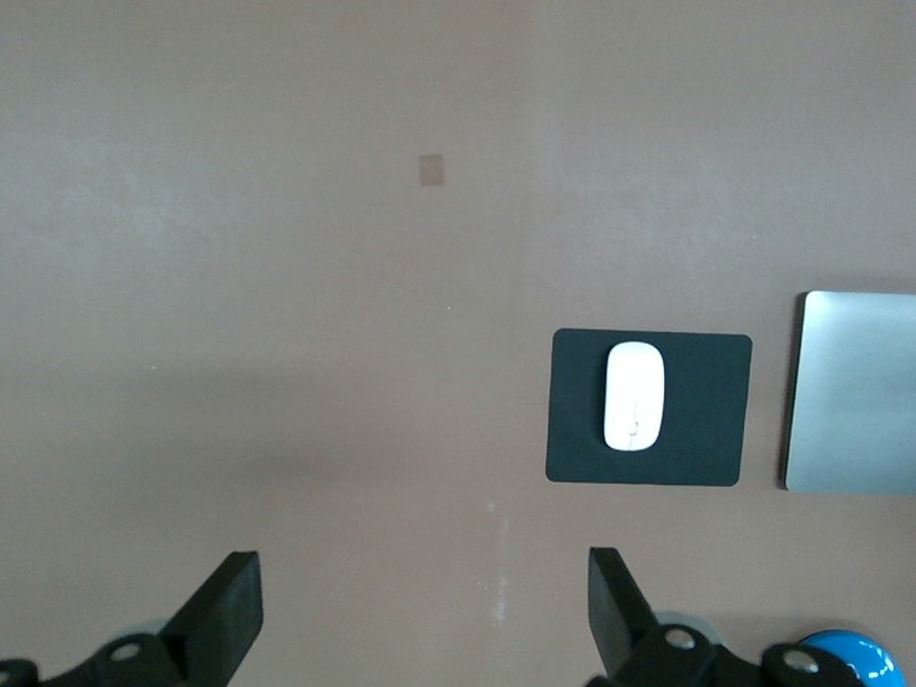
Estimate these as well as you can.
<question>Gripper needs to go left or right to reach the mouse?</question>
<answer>Right.</answer>
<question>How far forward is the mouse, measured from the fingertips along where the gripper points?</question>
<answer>39.1 centimetres.</answer>
